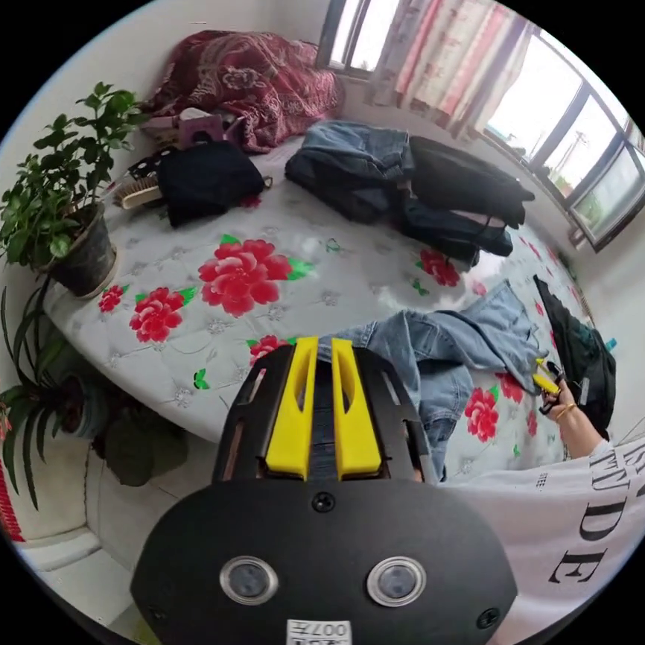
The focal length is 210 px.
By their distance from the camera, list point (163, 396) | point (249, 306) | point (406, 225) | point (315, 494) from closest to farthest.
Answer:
1. point (315, 494)
2. point (163, 396)
3. point (249, 306)
4. point (406, 225)

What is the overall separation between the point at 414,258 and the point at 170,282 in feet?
2.08

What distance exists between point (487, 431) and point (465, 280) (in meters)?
0.46

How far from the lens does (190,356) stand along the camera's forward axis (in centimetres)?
33.1

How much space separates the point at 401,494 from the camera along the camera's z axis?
0.141ft

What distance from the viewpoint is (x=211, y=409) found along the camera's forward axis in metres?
0.30

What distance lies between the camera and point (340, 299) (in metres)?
0.44

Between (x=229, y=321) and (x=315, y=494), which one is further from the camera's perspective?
(x=229, y=321)

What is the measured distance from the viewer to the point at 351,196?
524mm

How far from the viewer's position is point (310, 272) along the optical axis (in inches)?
18.16

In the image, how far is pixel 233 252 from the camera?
44.9cm

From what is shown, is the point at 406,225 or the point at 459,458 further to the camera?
the point at 406,225

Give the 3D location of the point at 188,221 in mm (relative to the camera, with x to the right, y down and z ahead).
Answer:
(-365, -283, 473)

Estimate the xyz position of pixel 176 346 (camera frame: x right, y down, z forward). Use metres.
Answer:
(-0.271, 0.039, 0.333)

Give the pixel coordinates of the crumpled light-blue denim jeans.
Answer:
(444, 348)

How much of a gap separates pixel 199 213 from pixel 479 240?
2.630ft

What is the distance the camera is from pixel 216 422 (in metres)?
0.29

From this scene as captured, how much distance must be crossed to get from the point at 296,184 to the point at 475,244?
0.61 meters
